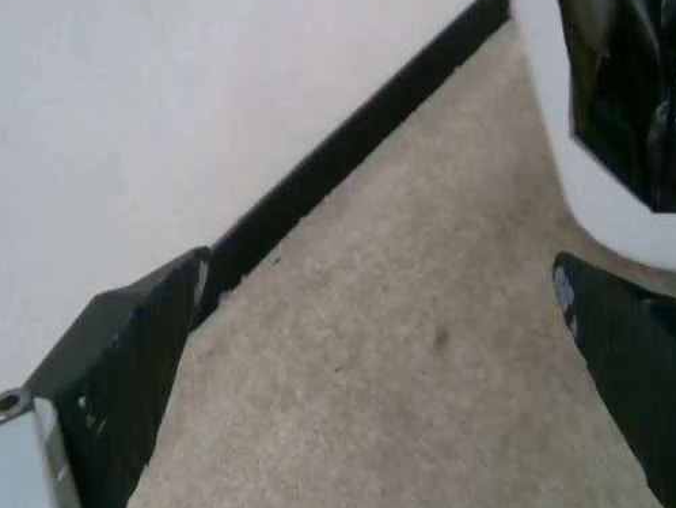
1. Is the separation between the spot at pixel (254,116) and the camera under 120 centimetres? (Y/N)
Y
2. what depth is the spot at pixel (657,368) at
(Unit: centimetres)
8.6 centimetres
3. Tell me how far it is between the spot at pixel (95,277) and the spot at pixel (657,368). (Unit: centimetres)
53.5 centimetres
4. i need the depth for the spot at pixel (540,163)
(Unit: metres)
0.416 metres
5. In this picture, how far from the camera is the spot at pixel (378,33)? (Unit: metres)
0.617 metres
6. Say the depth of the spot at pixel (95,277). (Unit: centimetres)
50.0 centimetres
